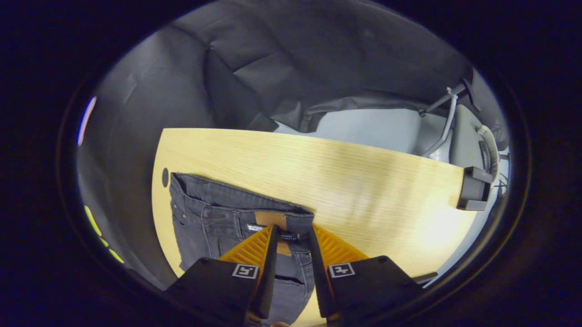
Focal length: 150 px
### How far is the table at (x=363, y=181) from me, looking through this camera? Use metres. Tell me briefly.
Looks like 0.128 metres.

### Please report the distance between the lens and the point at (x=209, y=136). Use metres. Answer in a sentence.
I'd estimate 0.220 metres.

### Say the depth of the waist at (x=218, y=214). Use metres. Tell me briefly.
Estimated at 0.157 metres.

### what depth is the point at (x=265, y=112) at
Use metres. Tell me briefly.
Around 0.913 metres.

